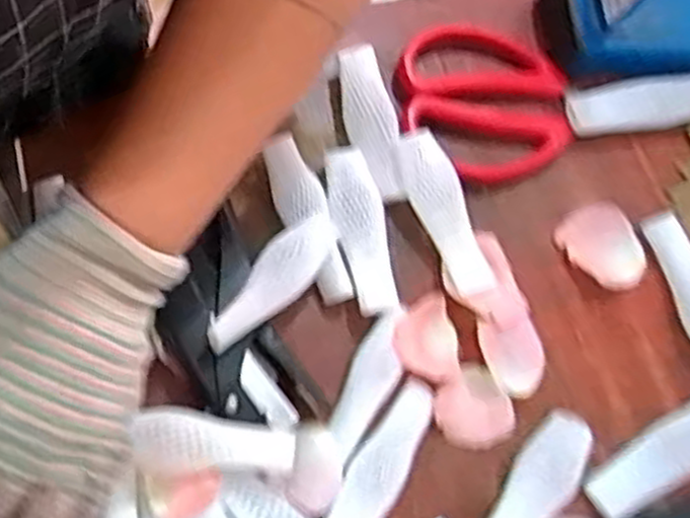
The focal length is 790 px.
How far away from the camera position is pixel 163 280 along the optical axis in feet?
1.02

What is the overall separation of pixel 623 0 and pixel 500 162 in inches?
4.14

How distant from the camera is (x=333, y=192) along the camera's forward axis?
441 mm

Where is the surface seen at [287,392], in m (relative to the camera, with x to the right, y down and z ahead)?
(-0.030, 0.064, 0.392)

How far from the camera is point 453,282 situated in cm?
44.1

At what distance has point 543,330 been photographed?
1.513 feet

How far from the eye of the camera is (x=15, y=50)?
0.681 feet

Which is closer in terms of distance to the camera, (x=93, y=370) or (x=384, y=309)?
(x=93, y=370)

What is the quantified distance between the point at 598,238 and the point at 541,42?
0.402 feet

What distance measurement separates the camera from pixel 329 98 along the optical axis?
45.8 cm

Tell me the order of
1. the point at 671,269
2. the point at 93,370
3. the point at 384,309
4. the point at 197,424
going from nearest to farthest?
the point at 93,370 → the point at 197,424 → the point at 384,309 → the point at 671,269

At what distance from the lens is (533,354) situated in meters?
0.44

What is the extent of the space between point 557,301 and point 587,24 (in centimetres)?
15.6

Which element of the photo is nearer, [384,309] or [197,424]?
[197,424]

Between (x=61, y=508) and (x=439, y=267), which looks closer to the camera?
(x=61, y=508)

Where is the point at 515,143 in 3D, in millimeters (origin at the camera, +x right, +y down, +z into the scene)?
(92, -67, 479)

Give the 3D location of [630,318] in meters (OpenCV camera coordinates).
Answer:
(0.143, 0.029, 0.467)

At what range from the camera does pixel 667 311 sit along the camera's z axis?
0.47 metres

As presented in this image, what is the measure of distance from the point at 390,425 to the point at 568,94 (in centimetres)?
22.0

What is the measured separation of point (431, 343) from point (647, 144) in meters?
0.18

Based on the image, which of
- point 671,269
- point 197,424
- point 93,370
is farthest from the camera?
point 671,269

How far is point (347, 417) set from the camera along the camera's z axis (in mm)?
408

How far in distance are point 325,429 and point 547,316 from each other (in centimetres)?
13.8
